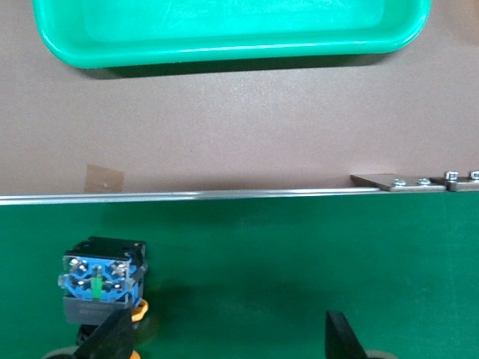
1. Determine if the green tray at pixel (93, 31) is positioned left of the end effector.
Yes.
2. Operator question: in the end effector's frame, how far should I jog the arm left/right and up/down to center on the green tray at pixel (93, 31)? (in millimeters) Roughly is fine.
left 102, then up 170
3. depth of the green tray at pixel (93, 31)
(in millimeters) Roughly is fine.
232
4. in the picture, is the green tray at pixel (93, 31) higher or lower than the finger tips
Higher.
